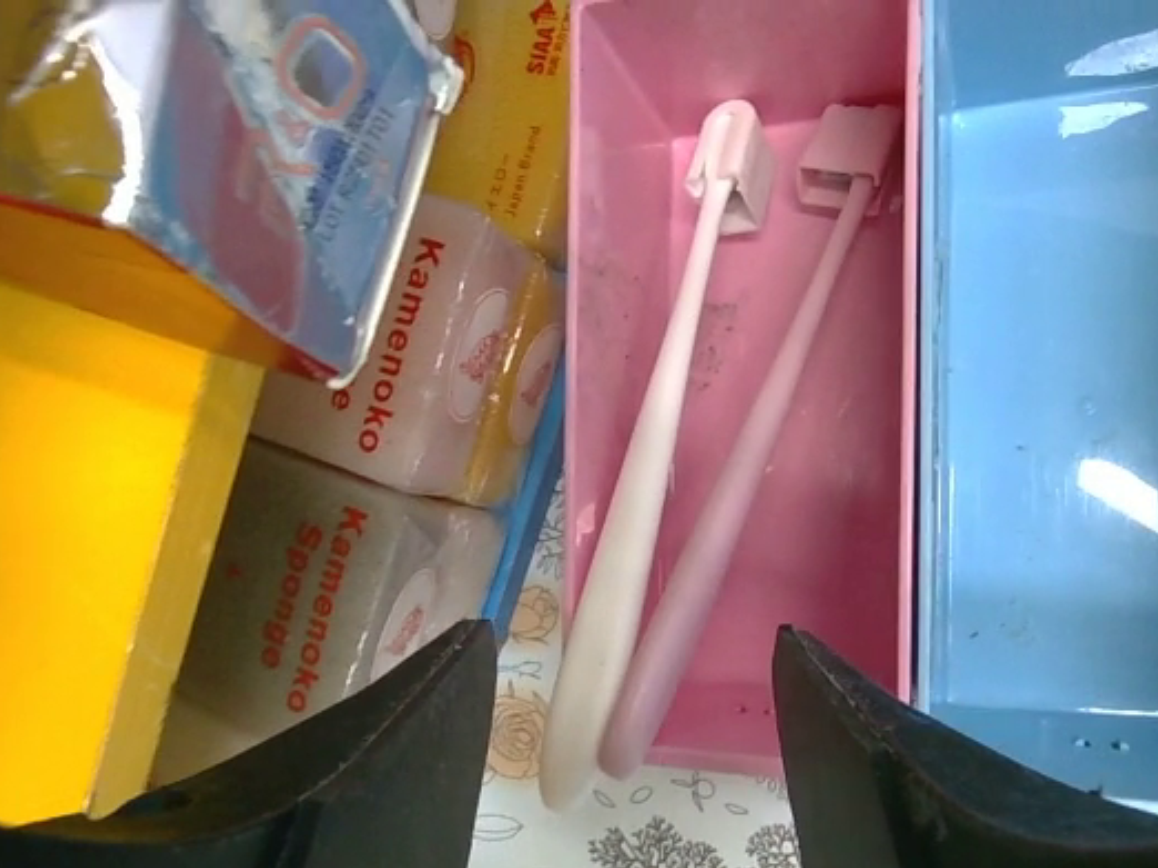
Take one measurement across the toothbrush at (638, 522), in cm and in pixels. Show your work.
True size ≈ 18.0 cm
Opposite edges: (564, 807), (749, 105)
Apparent size = √((749 - 564)² + (807 - 105)²) = 726 px
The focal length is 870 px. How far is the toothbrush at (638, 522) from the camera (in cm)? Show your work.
Distance = focal length × true size / apparent size = 870 × 18.0 / 726 = 21.6 cm
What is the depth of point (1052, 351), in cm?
22.2
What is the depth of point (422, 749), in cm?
10.1
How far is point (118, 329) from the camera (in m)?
0.140
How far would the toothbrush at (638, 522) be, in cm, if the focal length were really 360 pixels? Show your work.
Distance = focal length × true size / apparent size = 360 × 18.0 / 726 = 8.9 cm
